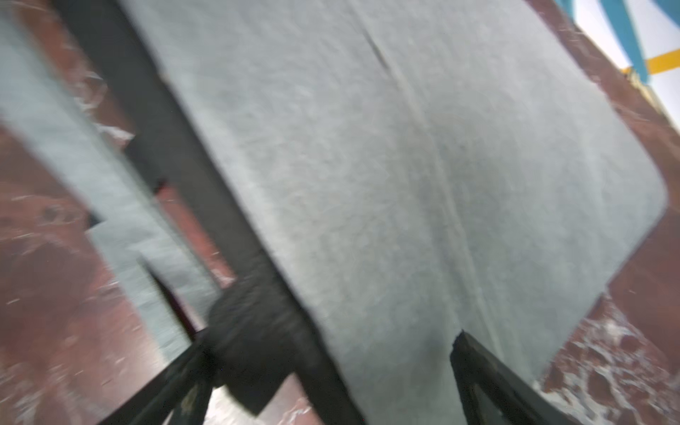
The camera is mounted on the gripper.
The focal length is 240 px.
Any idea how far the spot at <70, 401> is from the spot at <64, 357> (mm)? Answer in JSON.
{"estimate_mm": 25}

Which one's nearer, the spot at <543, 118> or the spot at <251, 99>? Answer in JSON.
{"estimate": "spot at <251, 99>"}

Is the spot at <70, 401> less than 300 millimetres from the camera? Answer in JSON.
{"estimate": true}

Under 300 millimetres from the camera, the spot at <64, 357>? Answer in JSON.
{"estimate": true}

